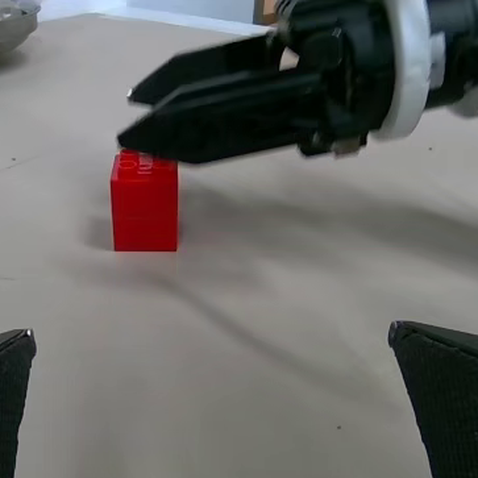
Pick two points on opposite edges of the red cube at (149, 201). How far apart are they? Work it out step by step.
True size ~ 3.1 cm
Edge pixels: (111, 201), (178, 201)
Apparent size = 178 - 111 = 67 px
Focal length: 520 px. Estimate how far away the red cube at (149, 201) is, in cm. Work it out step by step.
Distance from the camera = focal length * true size / apparent size = 520 * 3.1 / 67 = 24.1 cm
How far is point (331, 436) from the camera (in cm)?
17.1
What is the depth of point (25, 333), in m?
0.101
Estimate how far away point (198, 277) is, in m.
0.247
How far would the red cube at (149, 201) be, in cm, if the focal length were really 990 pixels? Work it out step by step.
Distance from the camera = focal length * true size / apparent size = 990 * 3.1 / 67 = 45.8 cm
